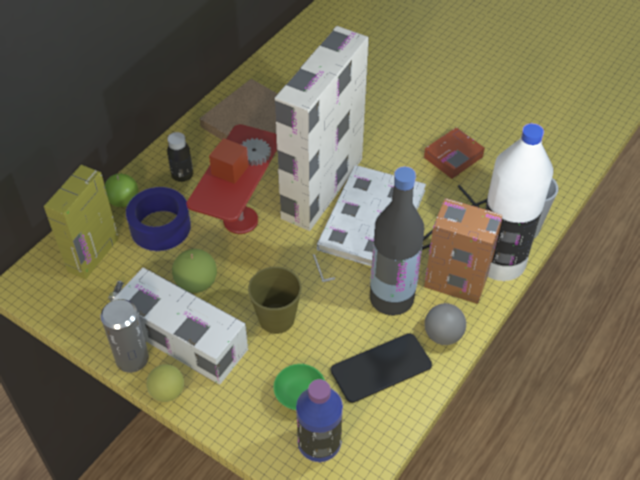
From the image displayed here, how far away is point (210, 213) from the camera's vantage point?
4.831ft

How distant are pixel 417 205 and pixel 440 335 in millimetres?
307

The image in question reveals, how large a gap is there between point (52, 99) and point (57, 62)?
68 mm

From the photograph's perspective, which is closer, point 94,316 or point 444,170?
point 94,316

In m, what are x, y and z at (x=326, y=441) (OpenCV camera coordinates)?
(0.009, 0.286, 1.300)

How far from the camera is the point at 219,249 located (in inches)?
62.92

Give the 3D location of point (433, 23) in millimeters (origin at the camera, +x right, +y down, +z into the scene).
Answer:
(246, -470, 1989)

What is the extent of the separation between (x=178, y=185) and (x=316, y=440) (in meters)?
0.609

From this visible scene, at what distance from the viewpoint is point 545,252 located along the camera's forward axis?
1594 millimetres

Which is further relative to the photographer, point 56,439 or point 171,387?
point 56,439

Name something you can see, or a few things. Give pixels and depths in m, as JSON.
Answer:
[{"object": "bowl", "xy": [294, 383], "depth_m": 1.427}]

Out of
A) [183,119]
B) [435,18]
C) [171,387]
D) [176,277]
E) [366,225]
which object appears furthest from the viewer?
[435,18]

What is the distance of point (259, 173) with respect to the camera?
152.7 centimetres

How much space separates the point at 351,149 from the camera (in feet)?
5.430

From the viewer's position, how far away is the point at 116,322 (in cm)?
134.2

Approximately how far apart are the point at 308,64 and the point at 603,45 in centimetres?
79.4

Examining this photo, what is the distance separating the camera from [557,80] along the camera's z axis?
1874 mm

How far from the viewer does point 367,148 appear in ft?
5.748
